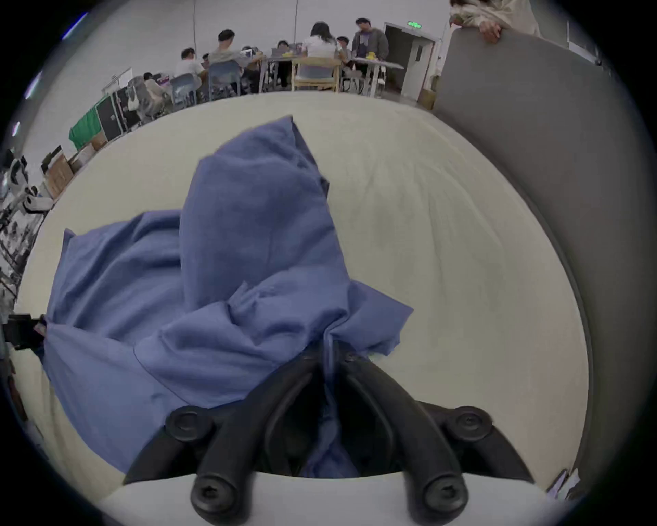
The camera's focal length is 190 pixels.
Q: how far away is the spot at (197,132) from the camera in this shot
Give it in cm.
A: ~33.3cm.
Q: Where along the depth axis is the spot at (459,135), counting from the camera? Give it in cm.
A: ~48.0cm.
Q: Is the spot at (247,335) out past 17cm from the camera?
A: No.
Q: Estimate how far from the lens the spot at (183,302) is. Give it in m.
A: ~0.102m.
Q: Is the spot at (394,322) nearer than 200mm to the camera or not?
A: Yes.
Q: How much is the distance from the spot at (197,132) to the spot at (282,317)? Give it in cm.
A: ~51.7cm.
